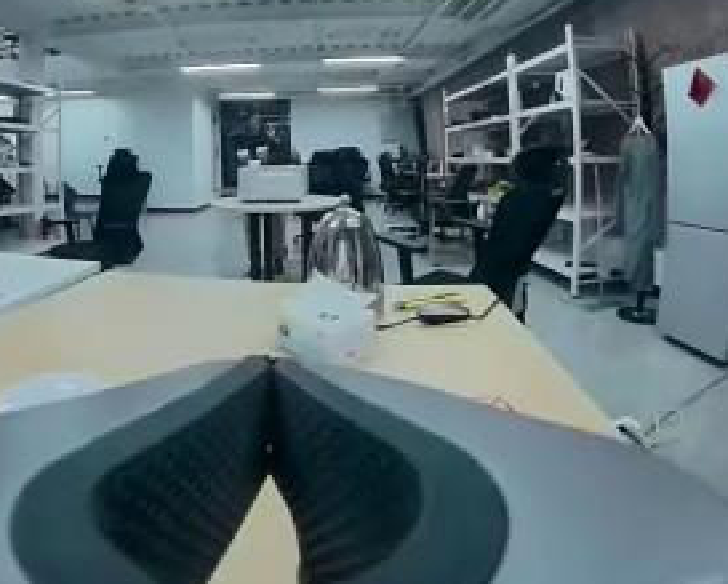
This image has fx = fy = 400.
Prompt: What's the depth to pixel (518, 204) in feet?
Response: 4.4 feet

Prompt: Compare the depth of pixel (654, 174) and pixel (126, 22); which is closer to the camera?
Response: pixel (654, 174)

Prompt: how far apart pixel (169, 73) and pixel (518, 204)
I need it in feet.
Response: 16.2 feet

Prompt: Looking at this photo, what's the depth of pixel (393, 105) in feet?
Response: 16.9 feet

Prompt: the camera and pixel (169, 73) more than 30 feet apart?
Response: no

Prompt: So how far away from us is pixel (406, 246) in this picture in feet?
Response: 5.3 feet

Prompt: What depth would a depth sensor at the camera report for pixel (265, 270) in feet?
Response: 10.0 feet

